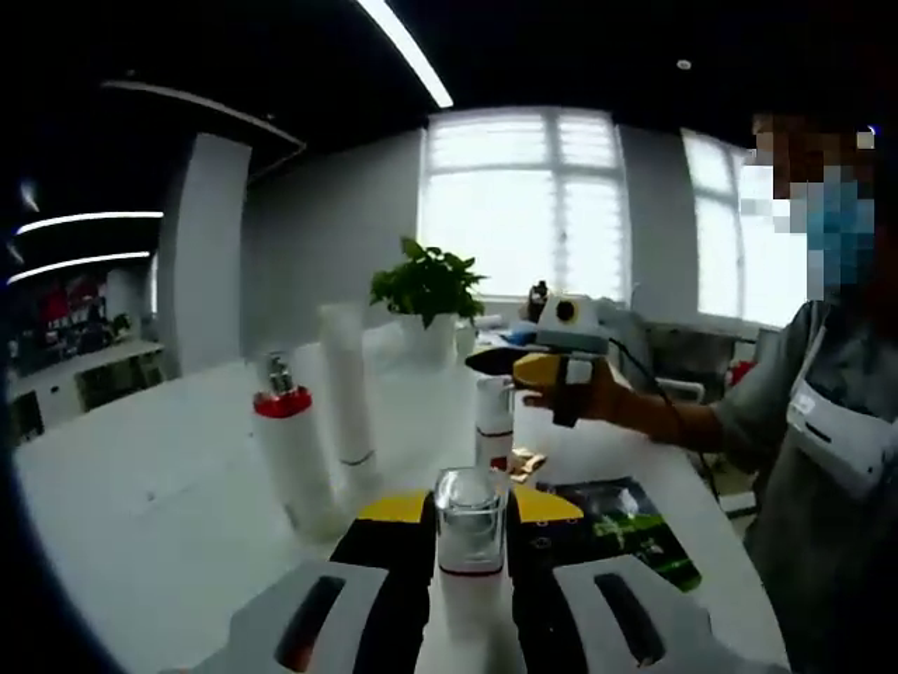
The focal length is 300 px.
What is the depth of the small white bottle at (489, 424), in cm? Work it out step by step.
Actual size ≈ 3.0 cm
Endpoints: (476, 424), (512, 424)
Apparent size = 512 − 476 = 36 px
Depth = focal length × actual size / apparent size = 300 × 3.0 / 36 = 25.0 cm
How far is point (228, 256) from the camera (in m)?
1.970
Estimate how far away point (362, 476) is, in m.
0.279
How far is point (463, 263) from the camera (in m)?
0.930
